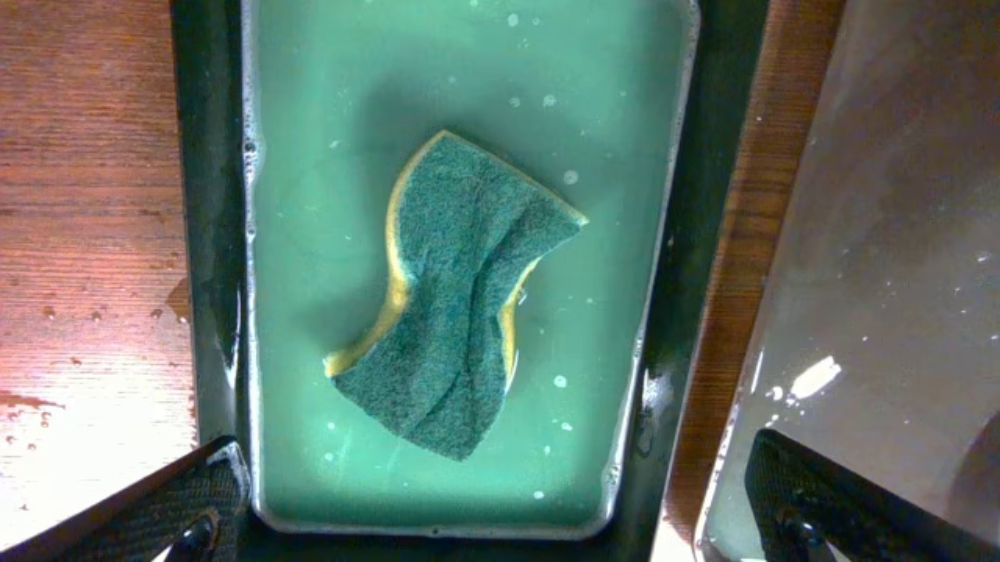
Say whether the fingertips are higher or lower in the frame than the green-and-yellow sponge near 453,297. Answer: In the frame, the fingertips appear lower than the green-and-yellow sponge near 453,297.
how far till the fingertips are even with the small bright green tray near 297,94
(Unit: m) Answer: The forward distance from the fingertips along the tool axis to the small bright green tray near 297,94 is 0.140 m.
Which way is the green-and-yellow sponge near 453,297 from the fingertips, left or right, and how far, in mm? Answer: The arm's lateral step to align the jaws with the green-and-yellow sponge near 453,297 is 19 mm to the left.
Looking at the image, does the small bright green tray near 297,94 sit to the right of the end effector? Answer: no
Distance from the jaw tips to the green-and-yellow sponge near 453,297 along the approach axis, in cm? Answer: Along where the gripper points, the separation between its tips and the green-and-yellow sponge near 453,297 is 10.9 cm.
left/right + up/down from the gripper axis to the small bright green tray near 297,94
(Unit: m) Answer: In the gripper's own frame, pointing the fingers straight at the small bright green tray near 297,94 calls for a shift of 0.080 m to the left and 0.051 m up.
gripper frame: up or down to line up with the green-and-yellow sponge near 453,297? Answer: In the gripper's own frame, pointing straight at the green-and-yellow sponge near 453,297 requires the gripper to move down.
